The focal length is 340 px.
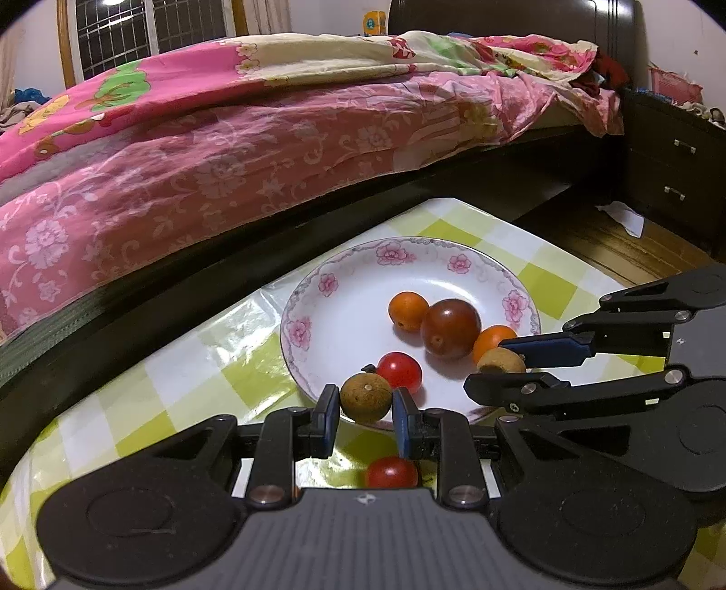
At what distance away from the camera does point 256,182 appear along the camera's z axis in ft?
0.885

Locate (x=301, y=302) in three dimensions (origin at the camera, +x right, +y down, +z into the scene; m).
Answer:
(-0.050, -0.009, 0.256)

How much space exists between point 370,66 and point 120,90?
0.288 metres

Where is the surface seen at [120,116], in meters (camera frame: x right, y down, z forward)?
(-0.210, -0.169, 0.191)

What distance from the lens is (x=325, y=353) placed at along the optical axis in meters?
0.240

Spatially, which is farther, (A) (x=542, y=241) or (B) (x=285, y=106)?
(A) (x=542, y=241)

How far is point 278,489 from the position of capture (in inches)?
2.34

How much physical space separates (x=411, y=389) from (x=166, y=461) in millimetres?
160

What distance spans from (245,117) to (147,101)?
0.312 ft

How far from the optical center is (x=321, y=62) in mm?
305

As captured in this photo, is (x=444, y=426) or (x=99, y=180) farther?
(x=99, y=180)

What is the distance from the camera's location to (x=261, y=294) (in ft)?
0.955

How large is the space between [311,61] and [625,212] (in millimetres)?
1228

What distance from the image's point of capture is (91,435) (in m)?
0.195

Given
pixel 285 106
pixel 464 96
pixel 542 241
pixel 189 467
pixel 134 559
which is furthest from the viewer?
pixel 464 96

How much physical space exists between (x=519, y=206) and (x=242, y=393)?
574 millimetres

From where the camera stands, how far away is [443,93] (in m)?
0.349

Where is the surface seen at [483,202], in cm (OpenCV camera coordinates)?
(18.2, -17.5, 48.4)

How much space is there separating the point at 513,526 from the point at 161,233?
287mm

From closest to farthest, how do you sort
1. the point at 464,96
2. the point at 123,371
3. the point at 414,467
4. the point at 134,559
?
the point at 134,559
the point at 414,467
the point at 123,371
the point at 464,96

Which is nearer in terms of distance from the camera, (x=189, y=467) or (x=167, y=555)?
(x=167, y=555)

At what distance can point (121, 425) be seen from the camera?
205mm

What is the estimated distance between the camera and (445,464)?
73mm
